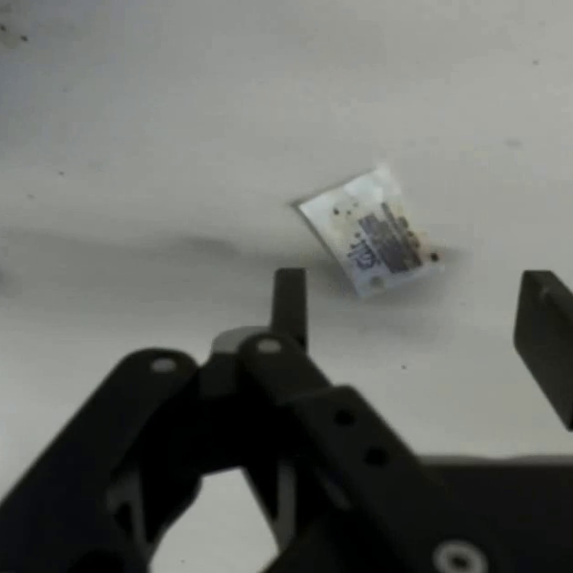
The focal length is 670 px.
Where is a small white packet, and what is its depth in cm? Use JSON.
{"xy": [355, 215], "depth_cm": 18.5}
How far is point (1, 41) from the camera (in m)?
0.17
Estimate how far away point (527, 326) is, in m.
0.16
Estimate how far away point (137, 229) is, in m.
0.20
